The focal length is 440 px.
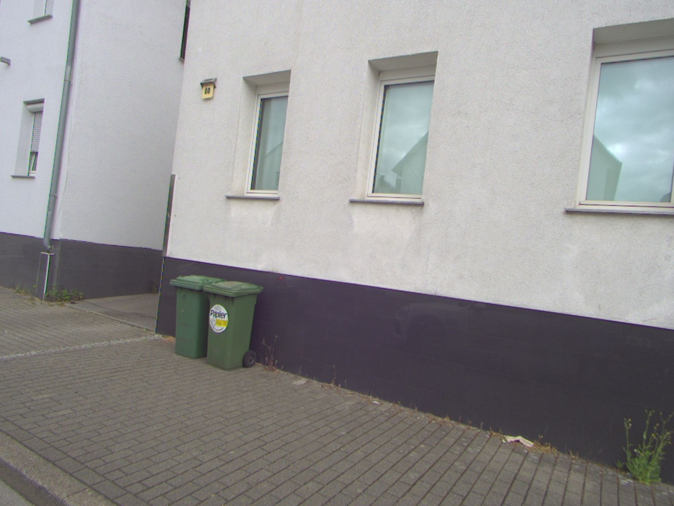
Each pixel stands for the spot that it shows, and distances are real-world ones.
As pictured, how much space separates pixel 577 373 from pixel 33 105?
1008 centimetres

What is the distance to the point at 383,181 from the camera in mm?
4991

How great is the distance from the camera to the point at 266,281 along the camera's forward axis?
17.4 feet

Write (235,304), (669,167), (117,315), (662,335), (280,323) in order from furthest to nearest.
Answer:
(117,315)
(280,323)
(235,304)
(669,167)
(662,335)

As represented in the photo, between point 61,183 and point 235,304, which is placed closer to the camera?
point 235,304

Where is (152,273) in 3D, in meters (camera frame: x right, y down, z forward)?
(-3.92, 0.43, 9.46)

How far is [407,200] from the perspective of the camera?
4.74 m

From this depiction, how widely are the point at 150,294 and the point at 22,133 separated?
3.87 meters

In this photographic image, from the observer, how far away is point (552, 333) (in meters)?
3.67

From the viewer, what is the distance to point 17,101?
891 cm

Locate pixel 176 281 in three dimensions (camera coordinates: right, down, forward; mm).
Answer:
(-2185, 380, 6041)

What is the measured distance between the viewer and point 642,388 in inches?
130

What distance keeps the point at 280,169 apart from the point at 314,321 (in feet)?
6.57

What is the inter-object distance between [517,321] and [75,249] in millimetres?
7610

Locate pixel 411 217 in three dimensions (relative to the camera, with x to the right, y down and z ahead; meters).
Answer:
(0.75, -0.34, 4.43)

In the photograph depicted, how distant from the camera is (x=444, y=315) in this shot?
163 inches

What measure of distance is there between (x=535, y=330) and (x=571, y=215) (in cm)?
98

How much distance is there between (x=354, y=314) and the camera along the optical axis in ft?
15.2

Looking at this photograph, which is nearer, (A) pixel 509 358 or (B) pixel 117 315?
(A) pixel 509 358

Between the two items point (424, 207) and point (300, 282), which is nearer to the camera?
point (424, 207)

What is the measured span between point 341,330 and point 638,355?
2.65m

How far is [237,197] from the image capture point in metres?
5.77

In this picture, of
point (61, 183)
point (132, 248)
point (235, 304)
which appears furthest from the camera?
point (132, 248)
